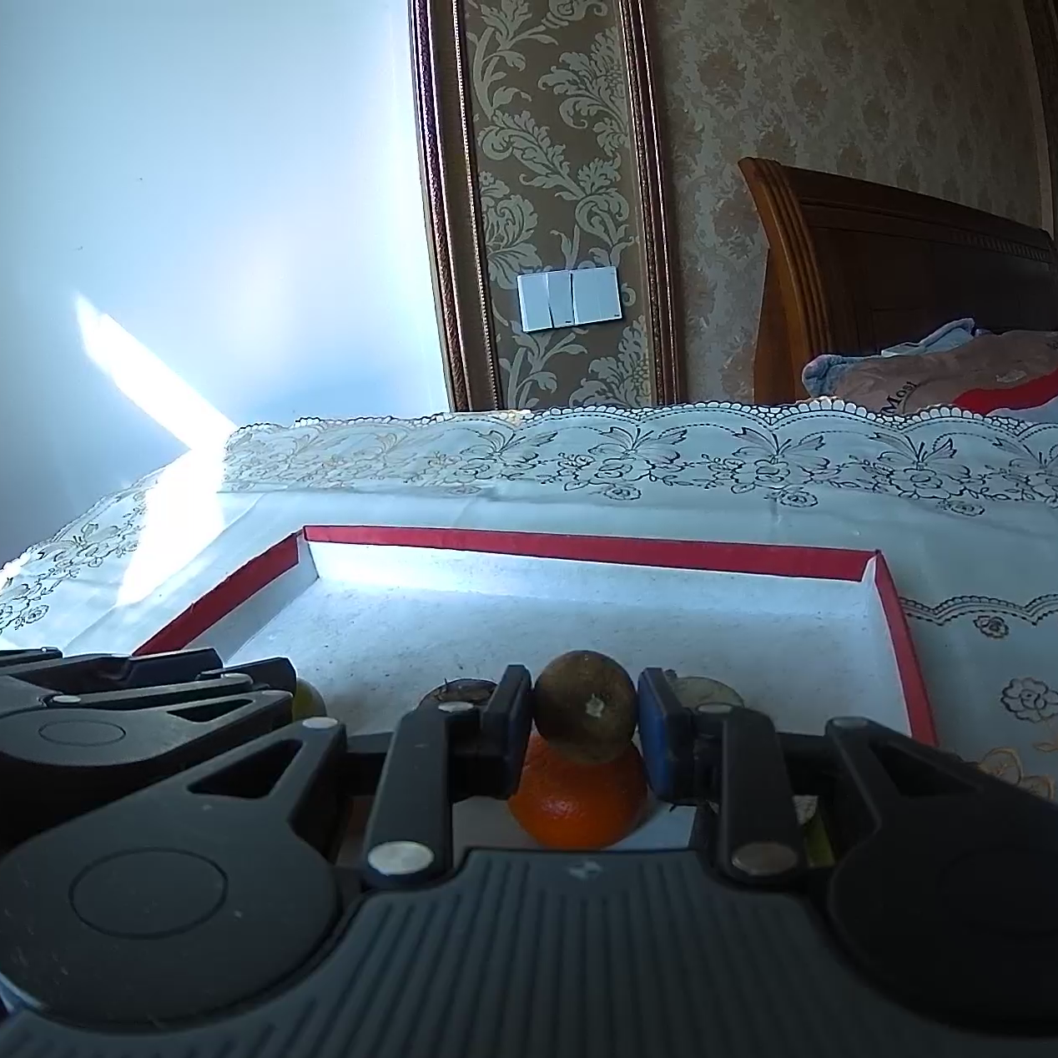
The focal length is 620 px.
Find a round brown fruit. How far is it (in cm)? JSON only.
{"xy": [585, 691], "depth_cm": 13.4}
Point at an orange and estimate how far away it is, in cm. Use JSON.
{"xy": [566, 803], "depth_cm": 16.5}
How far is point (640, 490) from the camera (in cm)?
43.7
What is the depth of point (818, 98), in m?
1.097
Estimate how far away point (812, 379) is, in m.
1.068
